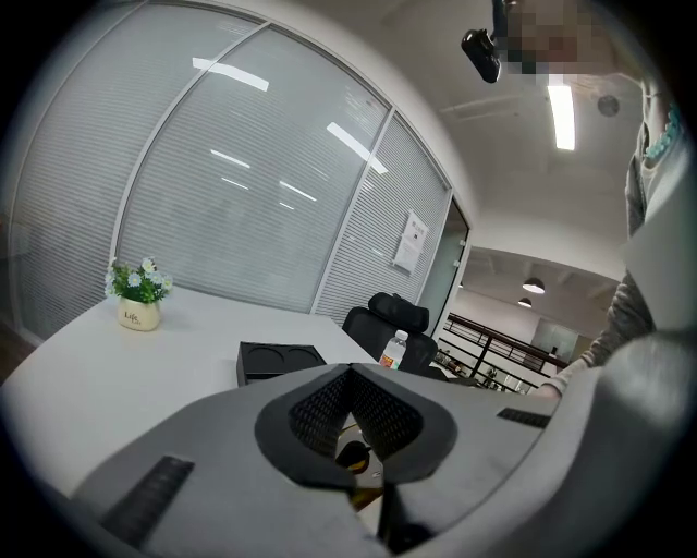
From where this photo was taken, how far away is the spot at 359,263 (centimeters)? 112.4
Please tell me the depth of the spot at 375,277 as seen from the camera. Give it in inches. 48.7
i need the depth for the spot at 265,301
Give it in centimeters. 82.7
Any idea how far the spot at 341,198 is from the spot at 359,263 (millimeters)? 437
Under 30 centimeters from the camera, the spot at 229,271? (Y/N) N
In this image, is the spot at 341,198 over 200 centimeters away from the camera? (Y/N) N
